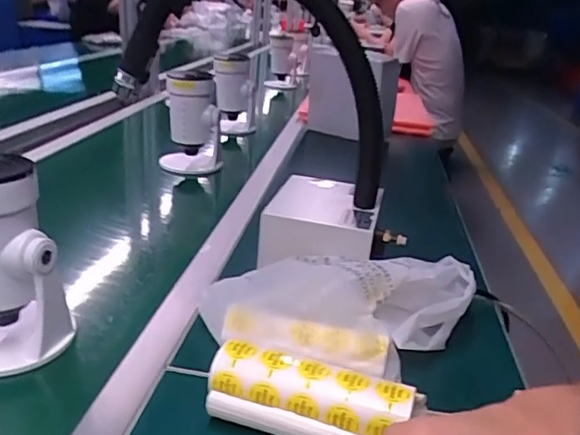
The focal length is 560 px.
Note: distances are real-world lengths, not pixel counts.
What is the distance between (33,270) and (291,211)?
0.274 meters

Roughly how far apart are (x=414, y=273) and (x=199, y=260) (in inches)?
13.53

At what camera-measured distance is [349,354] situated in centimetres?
52.5

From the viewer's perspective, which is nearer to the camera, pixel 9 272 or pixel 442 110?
pixel 9 272

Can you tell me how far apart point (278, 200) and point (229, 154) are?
0.683 meters

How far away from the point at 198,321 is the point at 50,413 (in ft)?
0.555

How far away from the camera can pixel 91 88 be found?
1.541m

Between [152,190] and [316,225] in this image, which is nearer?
[316,225]

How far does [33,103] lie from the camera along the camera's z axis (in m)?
1.564

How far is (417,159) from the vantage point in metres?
1.435

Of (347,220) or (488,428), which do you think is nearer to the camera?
(488,428)

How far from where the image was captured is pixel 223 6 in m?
2.741

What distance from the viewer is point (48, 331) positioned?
50.3 centimetres

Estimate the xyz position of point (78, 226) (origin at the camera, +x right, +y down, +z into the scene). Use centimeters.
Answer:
(-57.3, 2.5, 150.3)

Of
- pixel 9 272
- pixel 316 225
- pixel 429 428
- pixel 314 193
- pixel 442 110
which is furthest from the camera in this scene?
pixel 442 110

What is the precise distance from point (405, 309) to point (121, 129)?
107.0cm

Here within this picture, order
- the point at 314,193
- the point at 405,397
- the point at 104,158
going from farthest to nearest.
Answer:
the point at 104,158 → the point at 314,193 → the point at 405,397

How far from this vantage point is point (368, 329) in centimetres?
53.6

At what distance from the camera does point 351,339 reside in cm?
52.9

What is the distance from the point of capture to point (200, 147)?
3.435ft

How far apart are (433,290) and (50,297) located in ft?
1.233

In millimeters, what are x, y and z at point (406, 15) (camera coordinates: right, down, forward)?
(325, -562, 1594)

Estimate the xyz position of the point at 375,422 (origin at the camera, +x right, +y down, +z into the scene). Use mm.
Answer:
(65, 155, 416)
